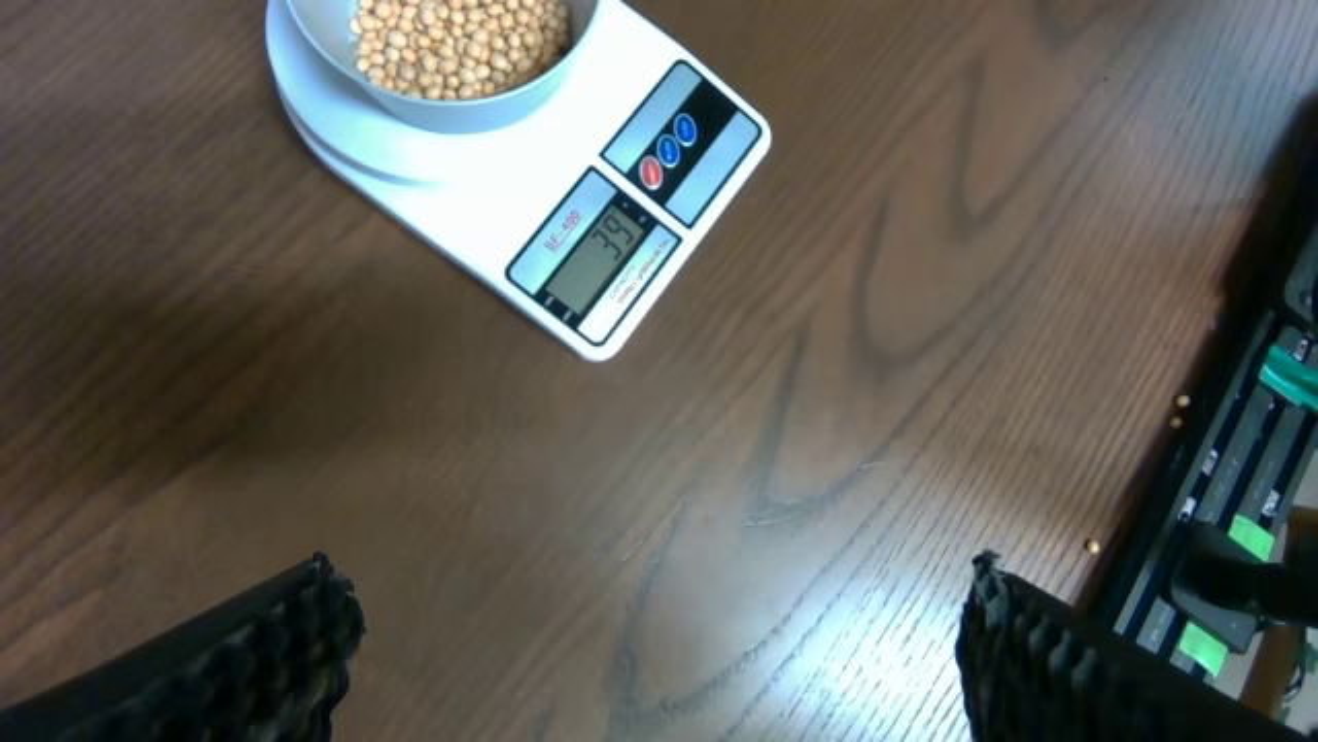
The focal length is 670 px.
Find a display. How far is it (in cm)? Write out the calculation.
Pixel: (610, 240)
Opposite edges: (563, 300), (629, 219)
Apparent size = √((629 - 563)² + (300 - 219)²) = 104 px
True size ≈ 5.0 cm
Depth = focal length · true size / apparent size = 670 · 5.0 / 104 = 32.2 cm
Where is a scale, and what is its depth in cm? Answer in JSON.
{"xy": [569, 203], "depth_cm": 30.9}
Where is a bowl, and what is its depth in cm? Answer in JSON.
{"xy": [482, 114], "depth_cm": 26.2}
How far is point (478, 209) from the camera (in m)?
0.30
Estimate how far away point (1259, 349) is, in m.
0.36
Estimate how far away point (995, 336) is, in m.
0.36
